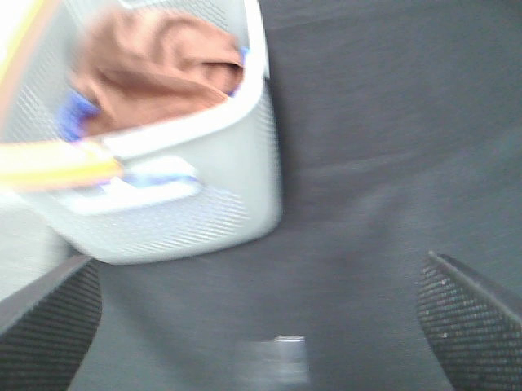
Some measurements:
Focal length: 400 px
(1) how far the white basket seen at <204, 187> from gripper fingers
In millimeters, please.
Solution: 239
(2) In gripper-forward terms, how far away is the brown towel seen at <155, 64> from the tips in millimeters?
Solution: 428
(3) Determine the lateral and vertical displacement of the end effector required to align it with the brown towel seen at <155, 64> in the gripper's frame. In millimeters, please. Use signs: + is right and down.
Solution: (-125, -25)
